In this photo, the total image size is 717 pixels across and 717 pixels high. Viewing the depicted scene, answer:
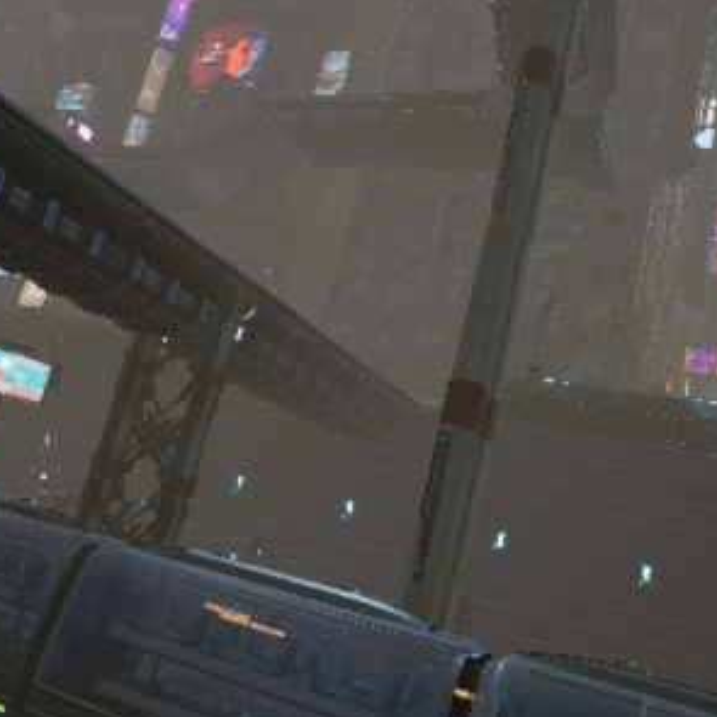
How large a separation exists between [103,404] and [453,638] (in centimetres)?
2189

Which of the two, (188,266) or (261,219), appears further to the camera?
(261,219)

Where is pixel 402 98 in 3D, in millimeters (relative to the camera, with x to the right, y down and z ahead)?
(2217, -12691, 38335)

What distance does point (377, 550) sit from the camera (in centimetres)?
3149

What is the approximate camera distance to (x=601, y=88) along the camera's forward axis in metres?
33.2

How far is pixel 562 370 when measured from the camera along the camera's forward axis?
42.1 m

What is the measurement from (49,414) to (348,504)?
18134 millimetres

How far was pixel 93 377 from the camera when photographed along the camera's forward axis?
1606 inches

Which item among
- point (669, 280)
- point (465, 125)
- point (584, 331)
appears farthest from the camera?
point (669, 280)

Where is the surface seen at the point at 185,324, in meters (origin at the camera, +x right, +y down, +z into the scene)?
(-4.49, -0.88, 20.71)

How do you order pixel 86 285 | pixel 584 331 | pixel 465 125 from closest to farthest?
1. pixel 86 285
2. pixel 465 125
3. pixel 584 331

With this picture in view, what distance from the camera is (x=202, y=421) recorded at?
2141cm

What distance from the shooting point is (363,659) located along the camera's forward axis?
3057 centimetres

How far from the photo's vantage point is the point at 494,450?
30.7m

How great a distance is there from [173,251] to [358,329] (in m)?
27.8

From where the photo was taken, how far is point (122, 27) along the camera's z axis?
67.6 m

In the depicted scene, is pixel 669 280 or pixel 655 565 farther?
pixel 669 280

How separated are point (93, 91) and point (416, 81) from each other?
89.9ft

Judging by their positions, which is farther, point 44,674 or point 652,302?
point 652,302

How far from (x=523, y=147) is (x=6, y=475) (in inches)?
1317

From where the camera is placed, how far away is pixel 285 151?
45908 millimetres

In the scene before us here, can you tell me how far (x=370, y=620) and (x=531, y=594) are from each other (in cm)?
659

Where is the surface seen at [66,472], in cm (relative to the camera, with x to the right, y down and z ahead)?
(-1455, 575, 3961)
